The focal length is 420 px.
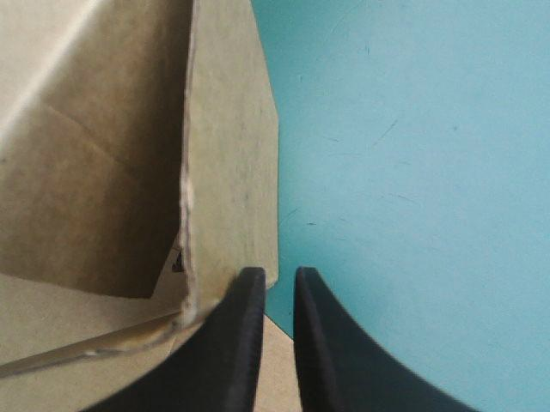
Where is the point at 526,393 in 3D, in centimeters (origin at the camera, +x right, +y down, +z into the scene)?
(13.9, 11.4, 23.5)

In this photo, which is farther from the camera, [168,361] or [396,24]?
[396,24]

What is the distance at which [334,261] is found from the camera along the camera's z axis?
25.6 centimetres

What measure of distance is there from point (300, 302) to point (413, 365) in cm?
17.5

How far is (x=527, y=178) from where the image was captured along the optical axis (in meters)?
0.25

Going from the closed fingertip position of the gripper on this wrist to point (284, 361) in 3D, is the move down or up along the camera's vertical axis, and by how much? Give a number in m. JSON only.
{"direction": "down", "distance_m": 0.071}

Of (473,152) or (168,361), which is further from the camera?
(473,152)

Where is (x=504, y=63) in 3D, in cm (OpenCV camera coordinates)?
(14.3, -7.6, 26.6)

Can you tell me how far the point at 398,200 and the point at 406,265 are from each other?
3.9 cm

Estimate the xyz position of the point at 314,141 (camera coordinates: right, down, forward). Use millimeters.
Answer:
(25, -29, 269)

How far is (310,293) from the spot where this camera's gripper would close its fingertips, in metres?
0.02

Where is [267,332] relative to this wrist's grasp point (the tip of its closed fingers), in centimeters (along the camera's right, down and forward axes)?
(-0.5, 5.5, 13.0)

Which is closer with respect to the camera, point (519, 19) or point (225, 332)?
point (225, 332)

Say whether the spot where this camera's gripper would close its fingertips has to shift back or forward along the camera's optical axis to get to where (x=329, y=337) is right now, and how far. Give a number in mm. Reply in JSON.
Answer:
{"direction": "back", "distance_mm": 40}

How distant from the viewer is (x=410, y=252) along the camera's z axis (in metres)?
0.25

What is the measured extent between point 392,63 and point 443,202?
0.306ft

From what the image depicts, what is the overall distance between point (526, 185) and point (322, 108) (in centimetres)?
12.9

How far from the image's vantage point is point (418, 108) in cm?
26.6

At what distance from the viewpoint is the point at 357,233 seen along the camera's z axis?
25.7cm

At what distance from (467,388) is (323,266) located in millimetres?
102

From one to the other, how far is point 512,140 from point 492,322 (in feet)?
0.35

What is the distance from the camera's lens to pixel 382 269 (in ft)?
0.83

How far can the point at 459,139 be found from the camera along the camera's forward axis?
26.1 cm

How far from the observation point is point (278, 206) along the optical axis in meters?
0.26

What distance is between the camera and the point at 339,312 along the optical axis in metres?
0.09
